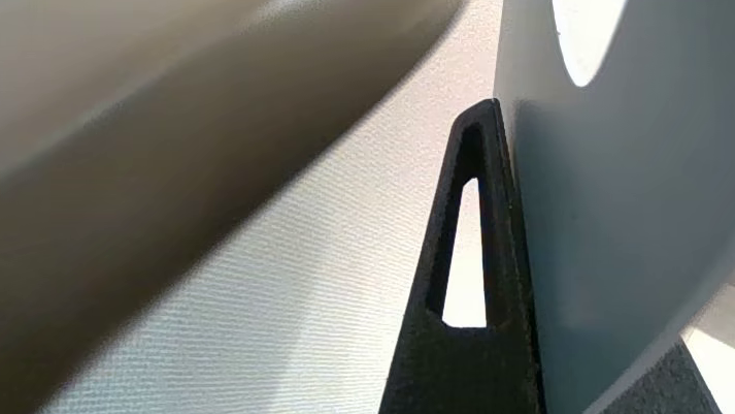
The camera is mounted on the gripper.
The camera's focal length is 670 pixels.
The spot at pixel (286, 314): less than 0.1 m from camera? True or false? False.
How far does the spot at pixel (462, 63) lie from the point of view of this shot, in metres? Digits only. 0.237
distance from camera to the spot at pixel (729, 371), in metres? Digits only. 1.015
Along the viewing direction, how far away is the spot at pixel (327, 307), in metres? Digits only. 0.233
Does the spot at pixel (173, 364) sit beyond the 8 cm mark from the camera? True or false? True.
